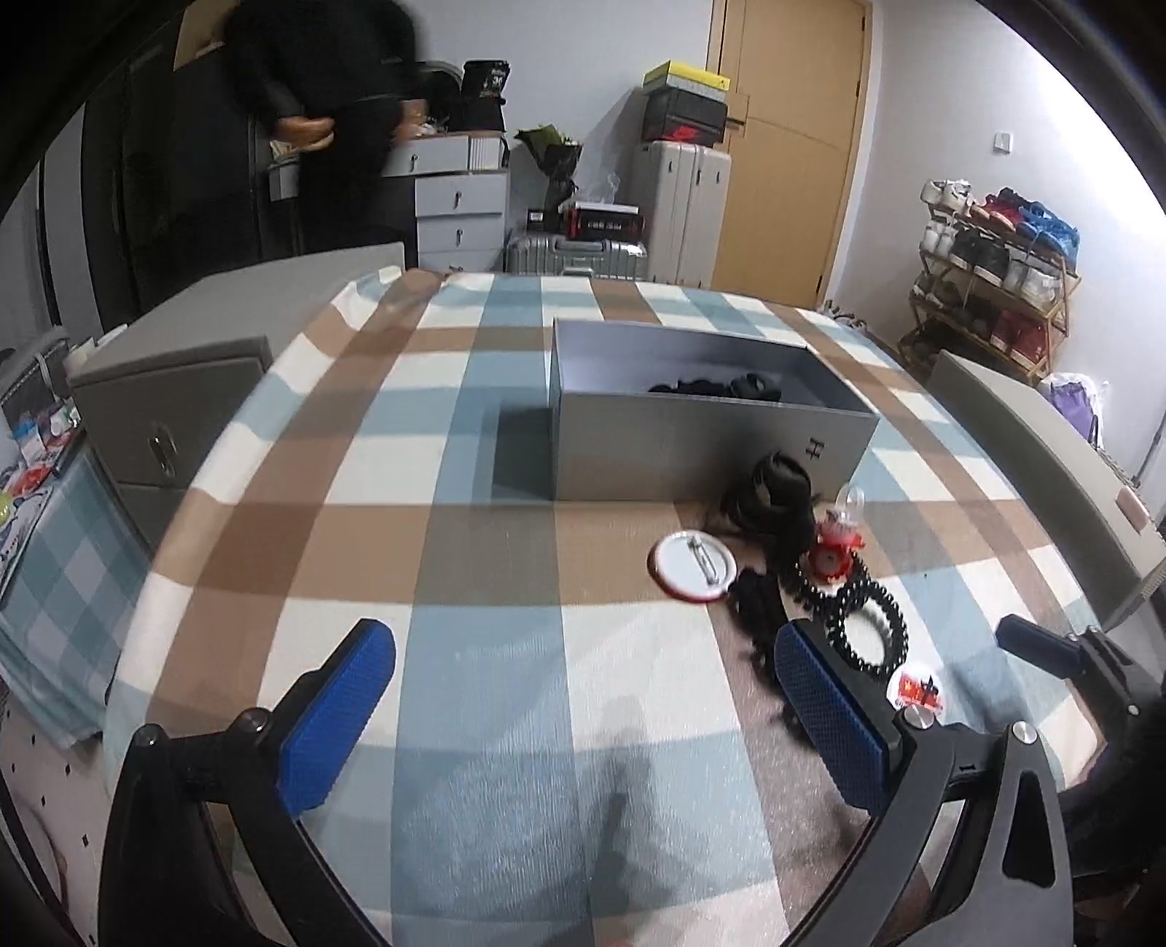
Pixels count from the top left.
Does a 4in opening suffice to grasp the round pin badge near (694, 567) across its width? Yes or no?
Yes
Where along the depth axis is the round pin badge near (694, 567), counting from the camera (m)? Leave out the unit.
0.203
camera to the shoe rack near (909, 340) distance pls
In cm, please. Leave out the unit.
138.0
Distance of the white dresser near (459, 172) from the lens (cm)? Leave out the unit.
125.5
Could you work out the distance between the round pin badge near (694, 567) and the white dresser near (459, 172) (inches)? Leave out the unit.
65.9
